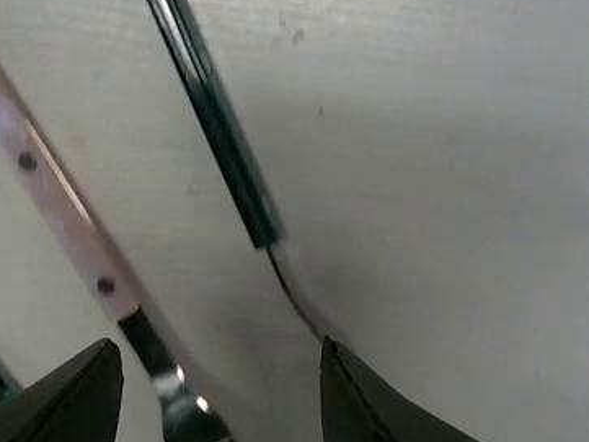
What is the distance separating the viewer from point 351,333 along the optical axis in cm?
22.1

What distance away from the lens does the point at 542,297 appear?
21.7cm

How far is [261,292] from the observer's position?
0.217 meters

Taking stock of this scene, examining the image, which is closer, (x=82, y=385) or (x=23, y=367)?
(x=82, y=385)

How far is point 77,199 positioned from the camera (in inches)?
8.28

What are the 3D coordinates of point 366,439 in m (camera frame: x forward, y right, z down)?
(0.092, 0.011, 0.032)

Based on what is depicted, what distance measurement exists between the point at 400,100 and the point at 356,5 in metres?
0.031

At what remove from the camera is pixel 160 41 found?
0.199m

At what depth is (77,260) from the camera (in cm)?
21.4

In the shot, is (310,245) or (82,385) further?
(310,245)

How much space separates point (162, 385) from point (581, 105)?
0.543 feet

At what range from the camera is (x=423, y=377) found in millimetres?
224

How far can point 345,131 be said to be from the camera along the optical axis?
0.672ft

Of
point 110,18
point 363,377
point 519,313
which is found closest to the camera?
point 363,377

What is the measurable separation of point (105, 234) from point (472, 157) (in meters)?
0.122

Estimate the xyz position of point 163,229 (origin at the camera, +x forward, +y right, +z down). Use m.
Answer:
(0.212, -0.044, 0.003)

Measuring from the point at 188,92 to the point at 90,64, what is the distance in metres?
0.032

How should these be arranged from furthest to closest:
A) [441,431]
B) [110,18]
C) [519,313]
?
[519,313]
[110,18]
[441,431]

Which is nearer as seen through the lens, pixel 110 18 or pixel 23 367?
pixel 110 18

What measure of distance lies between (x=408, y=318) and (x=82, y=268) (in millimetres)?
113

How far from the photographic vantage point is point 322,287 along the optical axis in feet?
0.711

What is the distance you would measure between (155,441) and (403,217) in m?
0.122

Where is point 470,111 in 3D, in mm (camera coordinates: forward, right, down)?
(203, 53, -33)
